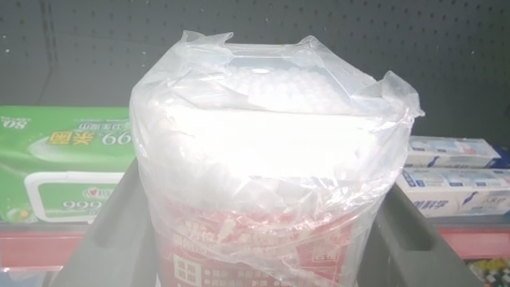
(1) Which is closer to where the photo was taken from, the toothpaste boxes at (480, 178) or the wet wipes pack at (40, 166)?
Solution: The wet wipes pack is nearer.
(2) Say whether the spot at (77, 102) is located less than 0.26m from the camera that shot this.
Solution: No.
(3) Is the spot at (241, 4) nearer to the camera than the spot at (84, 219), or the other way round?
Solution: The spot at (84, 219) is closer.
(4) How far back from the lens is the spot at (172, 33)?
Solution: 0.509m.
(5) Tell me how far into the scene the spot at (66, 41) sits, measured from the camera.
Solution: The camera is 0.477m from the spot at (66, 41).
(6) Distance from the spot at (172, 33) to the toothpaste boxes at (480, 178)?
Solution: About 0.447m.
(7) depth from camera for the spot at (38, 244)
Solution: 0.290m or so.
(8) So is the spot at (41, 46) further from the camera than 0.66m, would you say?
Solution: No.
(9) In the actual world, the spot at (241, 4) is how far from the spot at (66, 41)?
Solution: Around 0.254m.
